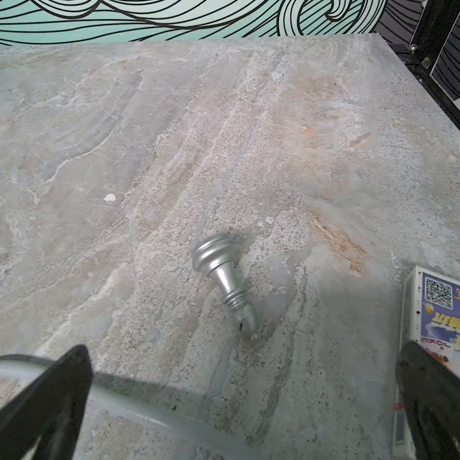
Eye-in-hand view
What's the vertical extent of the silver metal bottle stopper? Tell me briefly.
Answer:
Its top is 0.025 metres up.
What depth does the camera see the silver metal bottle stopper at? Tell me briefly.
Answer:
Maybe 0.182 metres.
